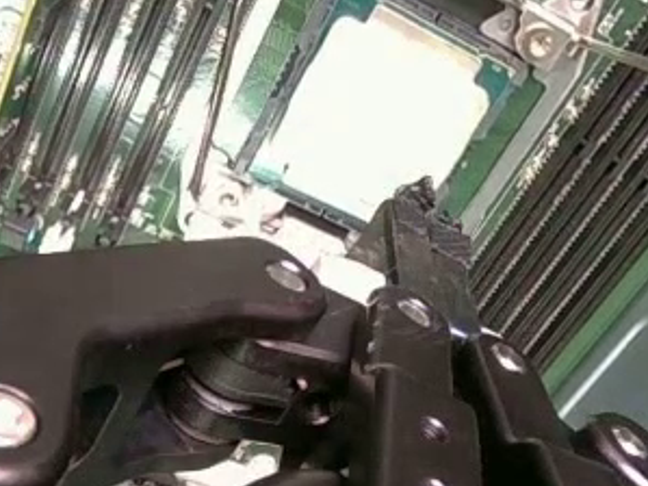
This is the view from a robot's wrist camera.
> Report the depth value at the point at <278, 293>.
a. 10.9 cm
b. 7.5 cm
a
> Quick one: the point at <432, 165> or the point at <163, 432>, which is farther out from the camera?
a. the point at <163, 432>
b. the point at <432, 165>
b
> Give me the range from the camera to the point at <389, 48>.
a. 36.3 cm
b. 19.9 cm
b
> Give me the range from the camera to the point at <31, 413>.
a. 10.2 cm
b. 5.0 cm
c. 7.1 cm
c
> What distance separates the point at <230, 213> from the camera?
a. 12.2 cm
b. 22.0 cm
b
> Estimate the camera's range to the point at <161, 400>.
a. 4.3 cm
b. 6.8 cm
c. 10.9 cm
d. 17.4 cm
c
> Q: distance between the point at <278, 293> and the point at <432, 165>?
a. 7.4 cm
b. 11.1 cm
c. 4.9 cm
b
